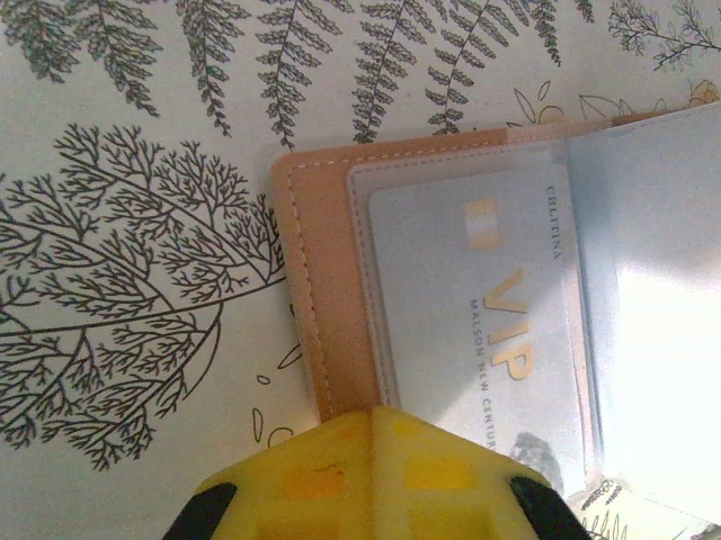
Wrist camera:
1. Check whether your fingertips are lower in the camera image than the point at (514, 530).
no
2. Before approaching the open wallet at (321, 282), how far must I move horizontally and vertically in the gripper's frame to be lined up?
1.0 cm left, 3.2 cm up
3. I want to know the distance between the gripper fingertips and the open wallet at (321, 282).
3.4 cm
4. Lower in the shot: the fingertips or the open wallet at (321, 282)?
the fingertips
